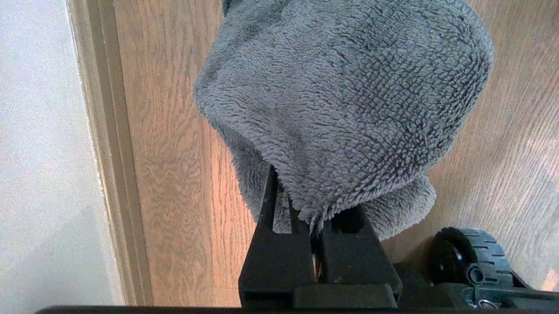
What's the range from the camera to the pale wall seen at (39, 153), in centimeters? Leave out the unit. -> 35.4
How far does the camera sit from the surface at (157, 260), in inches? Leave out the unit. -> 24.2
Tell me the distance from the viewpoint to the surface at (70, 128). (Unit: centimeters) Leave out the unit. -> 38.7
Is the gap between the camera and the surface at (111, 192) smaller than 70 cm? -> Yes.
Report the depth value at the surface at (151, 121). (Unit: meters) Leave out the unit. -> 0.476
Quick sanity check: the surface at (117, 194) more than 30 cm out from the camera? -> Yes.
